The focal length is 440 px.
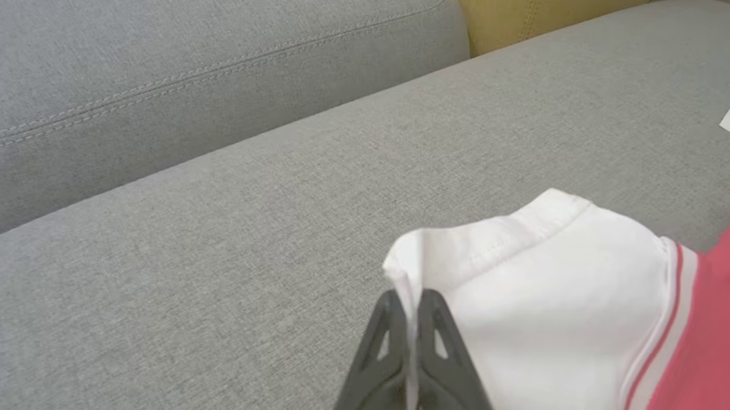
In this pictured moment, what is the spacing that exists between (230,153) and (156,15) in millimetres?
182

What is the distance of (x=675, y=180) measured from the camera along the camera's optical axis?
24.9 centimetres

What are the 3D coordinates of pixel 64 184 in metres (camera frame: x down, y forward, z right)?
(-0.014, 0.347, -0.222)

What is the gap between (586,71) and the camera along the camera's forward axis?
0.34m

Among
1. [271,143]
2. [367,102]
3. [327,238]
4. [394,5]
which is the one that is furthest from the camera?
[394,5]

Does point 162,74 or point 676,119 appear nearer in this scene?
point 676,119

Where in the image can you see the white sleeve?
(552, 282)

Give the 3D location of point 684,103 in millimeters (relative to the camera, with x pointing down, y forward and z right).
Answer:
(-77, 311, 237)

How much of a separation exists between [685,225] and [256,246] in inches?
9.03

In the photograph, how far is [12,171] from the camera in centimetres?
33.1

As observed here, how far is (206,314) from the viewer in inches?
7.42

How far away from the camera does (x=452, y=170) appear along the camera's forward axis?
0.25m

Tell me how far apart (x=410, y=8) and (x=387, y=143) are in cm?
26.7

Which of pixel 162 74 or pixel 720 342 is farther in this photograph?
pixel 162 74

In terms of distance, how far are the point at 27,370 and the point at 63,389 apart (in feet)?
0.06

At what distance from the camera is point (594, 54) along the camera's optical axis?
1.218ft

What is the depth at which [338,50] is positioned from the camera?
44.2 cm

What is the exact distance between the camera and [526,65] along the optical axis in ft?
1.16
